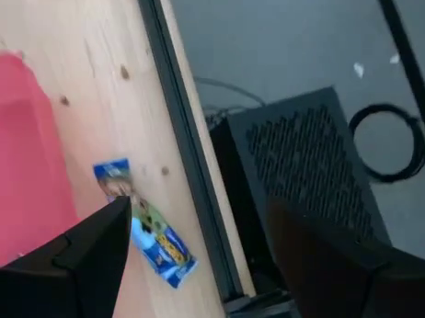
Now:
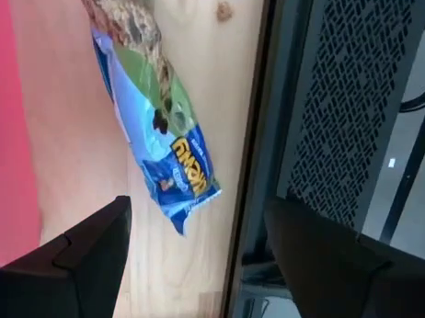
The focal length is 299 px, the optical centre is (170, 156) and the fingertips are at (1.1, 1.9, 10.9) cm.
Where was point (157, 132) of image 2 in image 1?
[146, 233]
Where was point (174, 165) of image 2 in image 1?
[159, 248]
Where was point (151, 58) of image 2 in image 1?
[133, 201]
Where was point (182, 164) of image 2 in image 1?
[164, 247]
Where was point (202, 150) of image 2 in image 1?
[175, 238]
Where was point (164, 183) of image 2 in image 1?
[157, 260]
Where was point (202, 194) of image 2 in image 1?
[185, 265]
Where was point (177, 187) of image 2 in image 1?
[165, 261]
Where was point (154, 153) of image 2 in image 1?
[146, 244]
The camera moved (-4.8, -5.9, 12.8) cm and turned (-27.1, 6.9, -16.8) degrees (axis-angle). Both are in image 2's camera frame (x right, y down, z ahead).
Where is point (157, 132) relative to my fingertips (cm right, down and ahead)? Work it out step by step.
Same point in image 1: (146, 233)
Lens distortion: small
Without the rotation = (146, 233) rotated by (27.1, -6.9, 16.8) degrees = (109, 75)
Shift in y = 75 − 132 = -57 px
Pixels from centre = 75 − 156 = -81 px
Depth = (focal length × move down − pixels from centre × move ahead) ÷ shift = (299 × (-5.9) − (-81) × 12.8) ÷ (-57) = (-1764.1 − (-1036.8)) ÷ (-57) = -727.3 ÷ (-57) = 12.8 cm
Right of the camera = (x − centre x) × depth ÷ focal length = (157 − 170) × 12.8 ÷ 299 = -0.6 cm
Down from the camera = (y − centre y) × depth ÷ focal length = (132 − 156) × 12.8 ÷ 299 = -1.0 cm
From the fingertips = (right, down, depth) − fingertips = (-0.6, -1.0, 12.8) − (1.1, 1.9, 10.9) = (-1.7, -2.9, 1.9) cm
Between the fingers? no
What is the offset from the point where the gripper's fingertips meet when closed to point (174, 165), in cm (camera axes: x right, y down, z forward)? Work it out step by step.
Same point in image 1: (159, 248)
Lens distortion: small
Without the rotation = (159, 248) rotated by (27.1, -6.9, 16.8) degrees = (118, 93)
Shift in y = 93 − 165 = -72 px
Pixels from centre = 93 − 156 = -63 px
Depth = (focal length × move down − pixels from centre × move ahead) ÷ shift = (299 × (-5.9) − (-63) × 12.8) ÷ (-72) = (-1764.1 − (-806.4)) ÷ (-72) = -957.7 ÷ (-72) = 13.3 cm
Right of the camera = (x − centre x) × depth ÷ focal length = (174 − 170) × 13.3 ÷ 299 = 0.2 cm
Down from the camera = (y − centre y) × depth ÷ focal length = (165 − 156) × 13.3 ÷ 299 = 0.4 cm
From the fingertips = (right, down, depth) − fingertips = (0.2, 0.4, 13.3) − (1.1, 1.9, 10.9) = (-0.9, -1.5, 2.4) cm
Between the fingers? no
